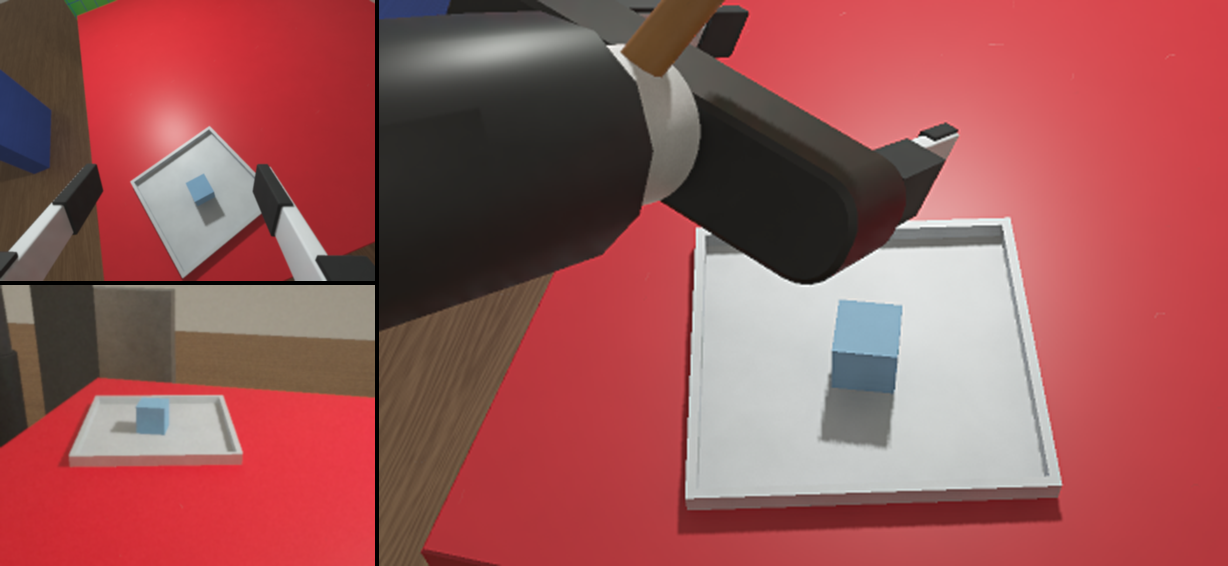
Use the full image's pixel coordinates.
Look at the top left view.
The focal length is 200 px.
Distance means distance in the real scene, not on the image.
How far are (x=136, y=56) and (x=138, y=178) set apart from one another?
48.5 centimetres

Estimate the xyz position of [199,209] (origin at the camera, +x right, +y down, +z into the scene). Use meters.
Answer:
(0.026, 0.149, 0.426)

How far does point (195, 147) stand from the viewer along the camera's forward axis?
1.645 ft

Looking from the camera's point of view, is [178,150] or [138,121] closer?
[178,150]

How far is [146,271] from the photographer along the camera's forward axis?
0.39 meters

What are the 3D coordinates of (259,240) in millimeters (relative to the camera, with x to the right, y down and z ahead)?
(138, 193, 381)

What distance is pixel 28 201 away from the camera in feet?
4.50

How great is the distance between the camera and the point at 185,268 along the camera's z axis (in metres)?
0.38

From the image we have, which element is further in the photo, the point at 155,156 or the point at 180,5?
the point at 180,5

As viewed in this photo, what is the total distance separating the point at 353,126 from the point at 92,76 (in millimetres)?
806

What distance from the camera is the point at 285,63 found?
58.8 cm

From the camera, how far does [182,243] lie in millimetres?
400

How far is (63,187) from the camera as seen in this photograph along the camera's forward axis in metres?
1.38

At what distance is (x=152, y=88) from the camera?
638 mm

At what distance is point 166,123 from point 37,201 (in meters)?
1.34

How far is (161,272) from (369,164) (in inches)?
18.74

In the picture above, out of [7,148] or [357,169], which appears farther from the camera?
[7,148]

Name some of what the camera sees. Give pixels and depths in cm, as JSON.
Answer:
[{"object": "block", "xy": [200, 190], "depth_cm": 40.2}, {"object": "tray", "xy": [178, 208], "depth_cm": 43.5}]
